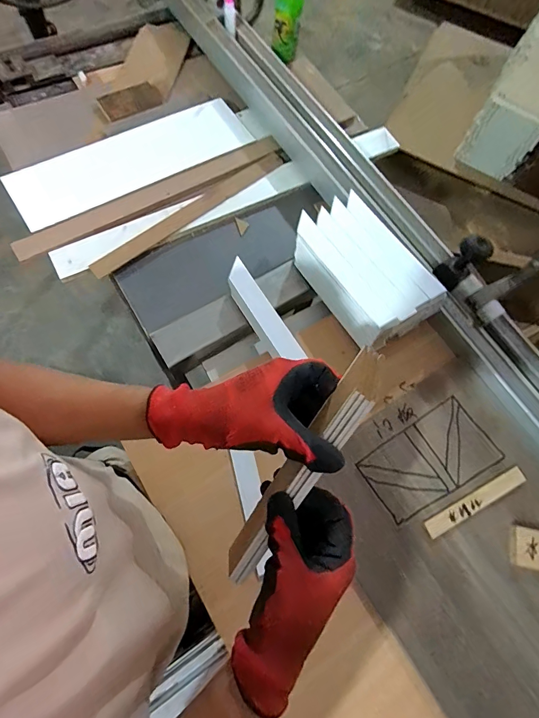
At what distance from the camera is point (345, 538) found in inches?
12.84

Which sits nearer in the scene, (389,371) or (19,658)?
(19,658)

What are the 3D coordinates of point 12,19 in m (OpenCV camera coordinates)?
(-1.298, -1.717, 1.900)

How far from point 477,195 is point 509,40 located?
3.192 ft

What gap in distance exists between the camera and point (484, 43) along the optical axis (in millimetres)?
2002

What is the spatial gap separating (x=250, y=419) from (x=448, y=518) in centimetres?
40.2

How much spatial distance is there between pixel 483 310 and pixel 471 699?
0.529m

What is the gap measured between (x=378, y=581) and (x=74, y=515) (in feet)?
1.499

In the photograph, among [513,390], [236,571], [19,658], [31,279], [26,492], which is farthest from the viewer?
[31,279]

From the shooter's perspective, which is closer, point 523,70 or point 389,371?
point 389,371

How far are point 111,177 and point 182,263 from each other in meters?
0.306

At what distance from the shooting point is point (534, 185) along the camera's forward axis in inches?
68.03

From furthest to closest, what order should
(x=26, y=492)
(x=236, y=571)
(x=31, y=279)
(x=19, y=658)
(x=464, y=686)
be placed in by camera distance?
(x=31, y=279) > (x=464, y=686) > (x=236, y=571) > (x=26, y=492) > (x=19, y=658)

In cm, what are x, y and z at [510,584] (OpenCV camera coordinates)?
(33.3, 31.3, 52.0)

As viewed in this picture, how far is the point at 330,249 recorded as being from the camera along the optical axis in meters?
0.634

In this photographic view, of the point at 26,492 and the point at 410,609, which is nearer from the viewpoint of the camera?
the point at 26,492

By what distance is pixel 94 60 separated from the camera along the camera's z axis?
879mm

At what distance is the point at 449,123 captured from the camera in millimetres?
1765

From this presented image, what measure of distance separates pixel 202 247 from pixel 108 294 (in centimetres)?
97.6

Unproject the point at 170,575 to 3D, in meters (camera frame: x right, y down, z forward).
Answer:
(-0.102, 0.223, 0.387)

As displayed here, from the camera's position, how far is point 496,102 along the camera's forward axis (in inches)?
61.10

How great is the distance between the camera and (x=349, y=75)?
1.988m

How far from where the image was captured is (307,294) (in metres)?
0.725
